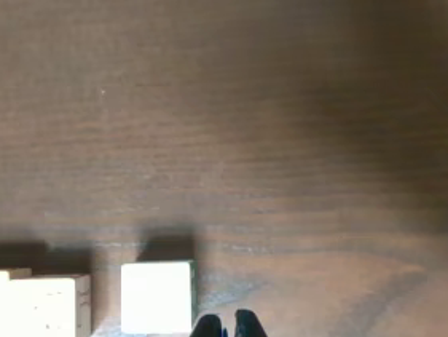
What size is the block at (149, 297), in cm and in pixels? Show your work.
Real size ~ 3.1 cm
Edges: (121, 297), (193, 297)
Size in the image = 193 - 121 = 72 px
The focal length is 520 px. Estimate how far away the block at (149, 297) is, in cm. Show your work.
Depth = focal length * real size / size in the image = 520 * 3.1 / 72 = 22.4 cm
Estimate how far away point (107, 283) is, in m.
0.256
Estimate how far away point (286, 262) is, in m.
0.255
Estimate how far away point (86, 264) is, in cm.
25.8
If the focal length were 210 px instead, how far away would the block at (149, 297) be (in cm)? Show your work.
Depth = focal length * real size / size in the image = 210 * 3.1 / 72 = 9.0 cm
